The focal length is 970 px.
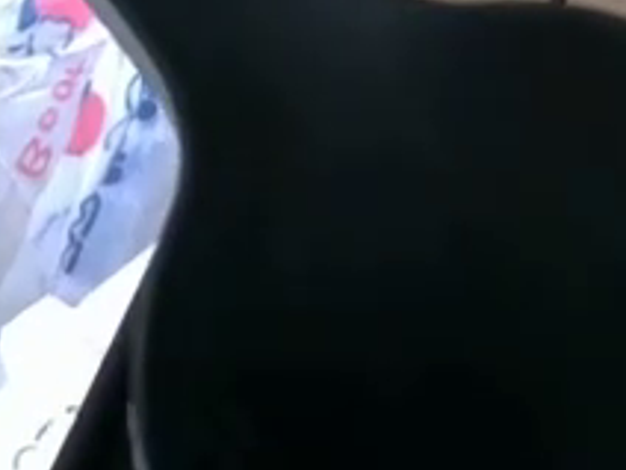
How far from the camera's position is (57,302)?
28.2 cm

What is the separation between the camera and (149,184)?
0.346 metres

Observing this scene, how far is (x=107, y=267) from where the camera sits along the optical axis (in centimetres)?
34.3

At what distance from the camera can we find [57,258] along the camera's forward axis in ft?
1.207

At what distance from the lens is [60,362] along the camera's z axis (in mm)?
280

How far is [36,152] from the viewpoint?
0.399 metres

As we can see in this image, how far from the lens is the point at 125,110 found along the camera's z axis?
1.227 feet
